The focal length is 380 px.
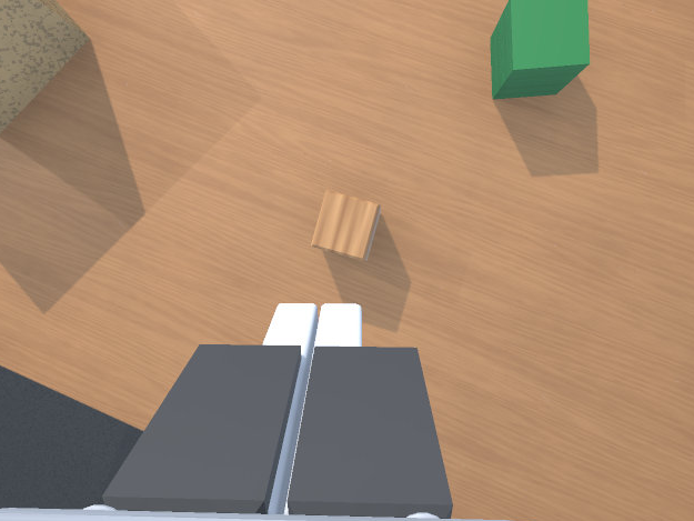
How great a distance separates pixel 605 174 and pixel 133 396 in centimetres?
33.8

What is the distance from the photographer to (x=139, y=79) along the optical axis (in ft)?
0.835

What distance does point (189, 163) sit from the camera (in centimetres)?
25.2

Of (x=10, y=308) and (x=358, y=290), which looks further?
(x=10, y=308)

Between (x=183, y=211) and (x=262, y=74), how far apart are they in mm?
104

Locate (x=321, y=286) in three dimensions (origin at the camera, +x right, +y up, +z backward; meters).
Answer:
(-0.017, -0.017, -0.245)

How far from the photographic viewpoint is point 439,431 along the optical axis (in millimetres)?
240

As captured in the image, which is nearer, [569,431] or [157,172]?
[569,431]

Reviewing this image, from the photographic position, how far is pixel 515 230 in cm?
23.2

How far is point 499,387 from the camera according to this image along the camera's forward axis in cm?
23.6

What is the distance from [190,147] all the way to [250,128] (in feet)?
0.141

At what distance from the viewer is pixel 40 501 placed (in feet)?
3.751

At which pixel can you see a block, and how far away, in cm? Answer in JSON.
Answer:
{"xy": [347, 226], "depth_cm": 20.7}

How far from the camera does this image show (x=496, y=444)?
23.6 cm

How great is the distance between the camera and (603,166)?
22.7 cm

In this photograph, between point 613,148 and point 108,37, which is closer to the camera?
point 613,148

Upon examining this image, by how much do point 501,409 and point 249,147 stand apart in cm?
23.3

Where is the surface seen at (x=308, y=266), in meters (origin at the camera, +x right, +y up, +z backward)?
(-0.026, -0.004, -0.246)
